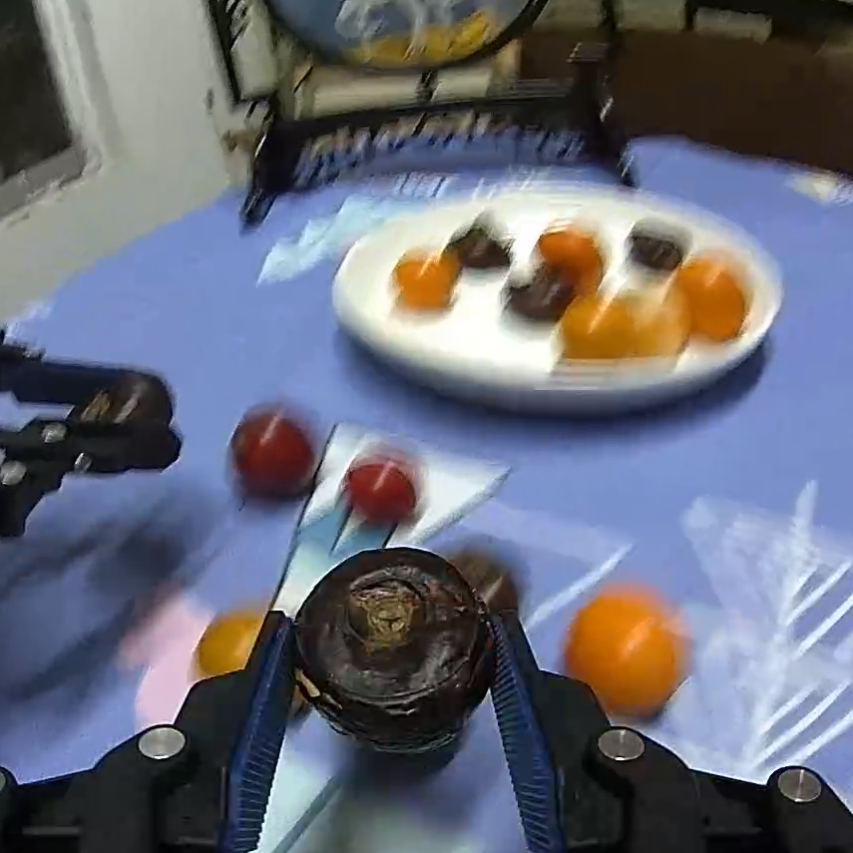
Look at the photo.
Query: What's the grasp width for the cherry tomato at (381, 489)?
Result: about 2.7 cm
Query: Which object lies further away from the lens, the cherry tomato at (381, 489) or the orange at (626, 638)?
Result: the cherry tomato
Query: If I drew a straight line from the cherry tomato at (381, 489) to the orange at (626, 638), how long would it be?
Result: about 10.9 cm
